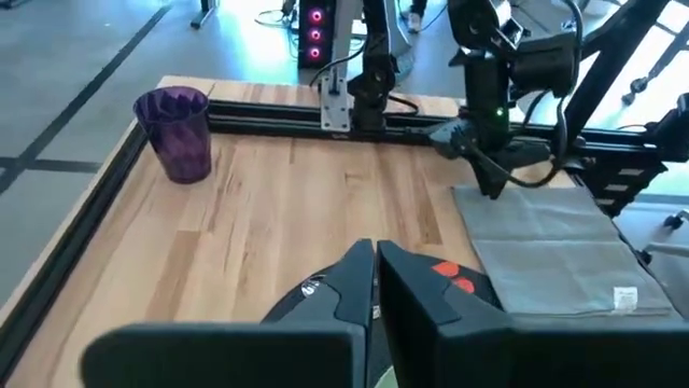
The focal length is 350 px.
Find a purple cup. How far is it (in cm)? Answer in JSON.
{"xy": [170, 109], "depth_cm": 46.6}
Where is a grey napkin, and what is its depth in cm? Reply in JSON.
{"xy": [565, 273], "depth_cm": 46.6}
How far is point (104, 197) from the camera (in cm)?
43.4
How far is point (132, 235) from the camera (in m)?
0.414
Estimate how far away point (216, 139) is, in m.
0.555
